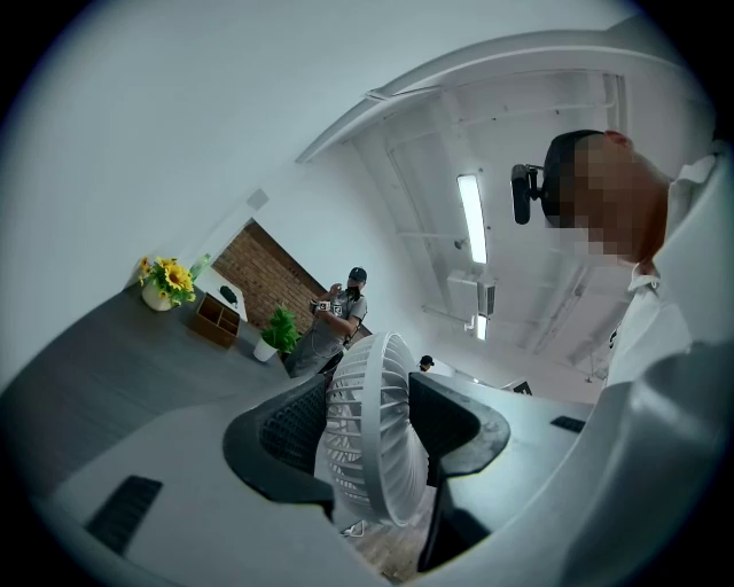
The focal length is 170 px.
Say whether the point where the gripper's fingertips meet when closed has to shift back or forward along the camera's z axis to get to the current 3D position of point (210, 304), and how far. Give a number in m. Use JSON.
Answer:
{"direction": "forward", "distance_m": 0.487}

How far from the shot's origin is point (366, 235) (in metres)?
2.893

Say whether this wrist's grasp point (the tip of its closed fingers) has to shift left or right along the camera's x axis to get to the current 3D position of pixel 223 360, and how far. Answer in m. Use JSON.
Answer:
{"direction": "left", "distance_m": 0.568}

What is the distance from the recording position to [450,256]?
10.530 ft

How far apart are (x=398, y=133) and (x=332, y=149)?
0.962 m

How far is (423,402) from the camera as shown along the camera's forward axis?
0.092m

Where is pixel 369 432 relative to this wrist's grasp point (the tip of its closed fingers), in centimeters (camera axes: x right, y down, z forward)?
(-0.9, 2.2, -2.9)

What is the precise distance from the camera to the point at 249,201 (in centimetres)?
152.0

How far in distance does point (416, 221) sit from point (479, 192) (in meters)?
1.274

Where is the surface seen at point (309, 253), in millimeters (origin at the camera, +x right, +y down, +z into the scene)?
(-895, -578, 2363)

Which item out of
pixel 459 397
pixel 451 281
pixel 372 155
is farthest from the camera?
pixel 451 281

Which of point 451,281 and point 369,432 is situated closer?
point 369,432

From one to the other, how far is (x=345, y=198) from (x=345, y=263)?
1.007 metres

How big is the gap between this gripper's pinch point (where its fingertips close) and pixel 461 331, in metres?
5.786

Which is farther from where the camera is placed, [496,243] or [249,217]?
[496,243]

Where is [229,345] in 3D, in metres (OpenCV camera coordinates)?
(-0.591, 0.213, 0.596)

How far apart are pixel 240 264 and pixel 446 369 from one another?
5.856 m

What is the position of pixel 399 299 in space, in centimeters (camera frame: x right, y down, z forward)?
(61.9, 11.8, 392.0)

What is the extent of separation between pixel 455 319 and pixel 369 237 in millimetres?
2780

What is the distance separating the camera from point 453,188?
219.4 centimetres

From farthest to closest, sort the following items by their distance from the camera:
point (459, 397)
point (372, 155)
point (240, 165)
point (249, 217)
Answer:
point (372, 155) → point (249, 217) → point (240, 165) → point (459, 397)

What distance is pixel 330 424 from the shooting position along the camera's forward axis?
99mm

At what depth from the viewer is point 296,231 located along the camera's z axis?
215.0 centimetres

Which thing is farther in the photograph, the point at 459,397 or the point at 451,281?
the point at 451,281

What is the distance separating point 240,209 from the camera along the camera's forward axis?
148.9 cm

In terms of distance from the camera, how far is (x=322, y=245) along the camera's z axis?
96.61 inches

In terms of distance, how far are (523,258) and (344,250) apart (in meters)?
3.024
